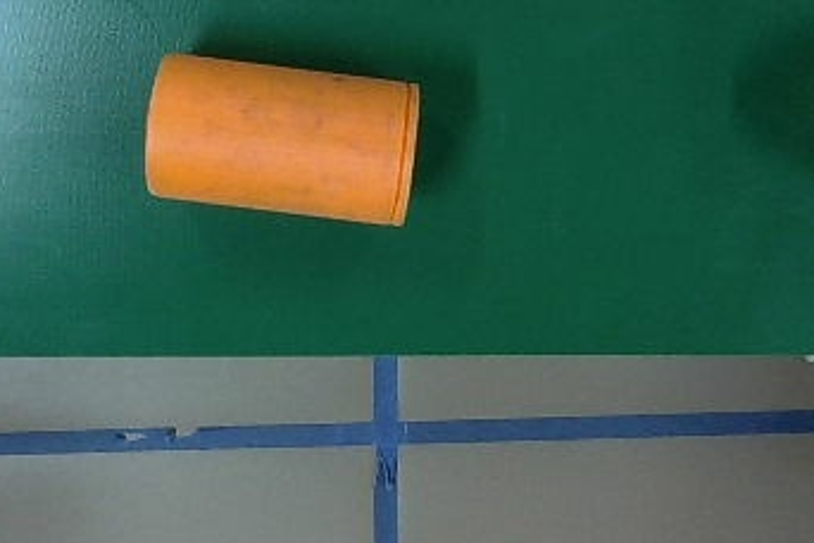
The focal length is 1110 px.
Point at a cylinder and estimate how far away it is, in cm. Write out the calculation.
Location: (253, 136)
Edge pixels: (149, 123), (412, 156)
Apparent size = √((412 - 149)² + (156 - 123)²) = 265 px
True size ≈ 8.0 cm
Distance = focal length · true size / apparent size = 1110 · 8.0 / 265 = 33.5 cm
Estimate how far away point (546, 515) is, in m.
0.47
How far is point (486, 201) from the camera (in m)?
0.37
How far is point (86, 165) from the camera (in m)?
0.37
